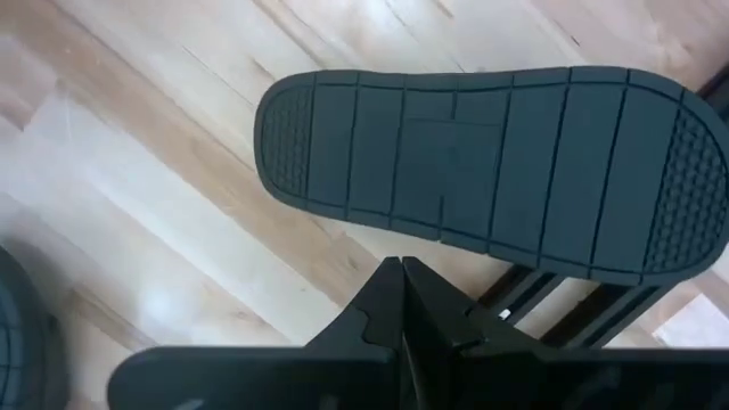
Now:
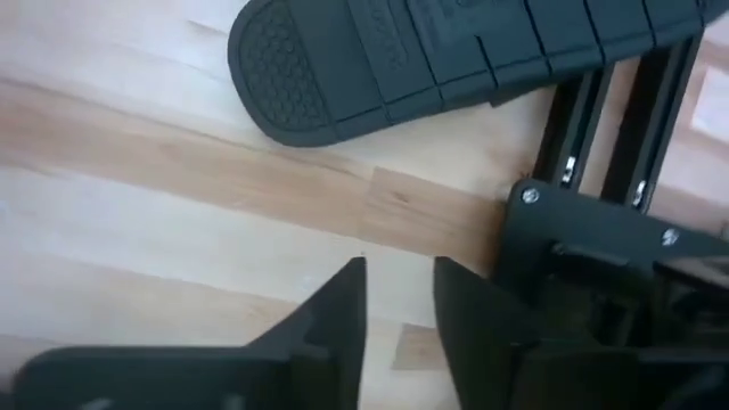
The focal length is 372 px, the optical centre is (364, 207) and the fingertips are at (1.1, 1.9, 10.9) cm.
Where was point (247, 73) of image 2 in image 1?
[265, 125]
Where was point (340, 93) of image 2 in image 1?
[319, 182]
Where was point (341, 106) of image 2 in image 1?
[316, 190]
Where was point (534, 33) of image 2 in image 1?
[489, 222]
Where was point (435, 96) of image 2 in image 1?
[385, 223]
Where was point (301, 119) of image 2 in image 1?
[286, 182]
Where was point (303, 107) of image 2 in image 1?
[291, 175]
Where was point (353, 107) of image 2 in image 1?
[325, 196]
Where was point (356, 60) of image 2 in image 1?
[342, 165]
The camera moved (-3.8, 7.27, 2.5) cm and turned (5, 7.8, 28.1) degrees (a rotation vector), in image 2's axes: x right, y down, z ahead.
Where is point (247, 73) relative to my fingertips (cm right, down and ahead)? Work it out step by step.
Same point in image 1: (265, 125)
Lens distortion: small
Corrected for the turn = (265, 125) rotated by (-5, -7.8, -28.1) degrees = (191, 225)
Parallax in y = 225 − 73 = 152 px
Pixels from centre = 225 − 207 = 18 px
Depth = (focal length × move down − pixels from centre × move ahead) / parallax = (372 × 7.27 − 18 × 2.5) / 152 = (2704.44 − 45) / 152 = 2659.44 / 152 = 17.5 cm
Right of the camera = (x − centre x) × depth / focal length = (247 − 364) × 17.5 / 372 = -5.5 cm
Down from the camera = (y − centre y) × depth / focal length = (73 − 207) × 17.5 / 372 = -6.3 cm
From the fingertips = (right, down, depth) − fingertips = (-5.5, -6.3, 17.5) − (1.1, 1.9, 10.9) = (-6.6, -8.2, 6.6) cm
Would closing now pinch that exact spot? no
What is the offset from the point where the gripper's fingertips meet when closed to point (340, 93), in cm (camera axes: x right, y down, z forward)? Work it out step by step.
Same point in image 1: (319, 182)
Lens distortion: small
Corrected for the turn = (319, 182) rotated by (-5, -7.8, -28.1) degrees = (270, 250)
Parallax in y = 250 − 93 = 157 px
Pixels from centre = 250 − 207 = 43 px
Depth = (focal length × move down − pixels from centre × move ahead) / parallax = (372 × 7.27 − 43 × 2.5) / 157 = (2704.44 − 107.5) / 157 = 2596.94 / 157 = 16.5 cm
Right of the camera = (x − centre x) × depth / focal length = (340 − 364) × 16.5 / 372 = -1.1 cm
Down from the camera = (y − centre y) × depth / focal length = (93 − 207) × 16.5 / 372 = -5.1 cm
From the fingertips = (right, down, depth) − fingertips = (-1.1, -5.1, 16.5) − (1.1, 1.9, 10.9) = (-2.2, -7.0, 5.6) cm
Would closing now pinch that exact spot? no
